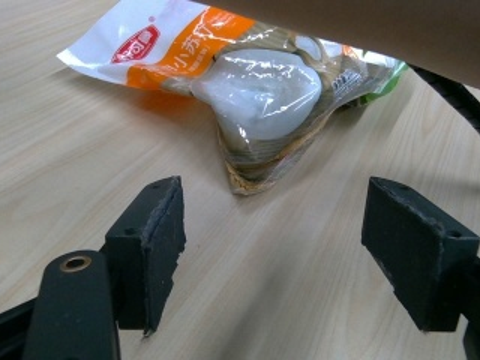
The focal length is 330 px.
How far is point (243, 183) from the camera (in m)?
0.199
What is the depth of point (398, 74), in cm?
26.6
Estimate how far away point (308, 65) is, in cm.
23.0
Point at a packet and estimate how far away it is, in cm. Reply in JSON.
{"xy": [273, 77], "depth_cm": 22.5}
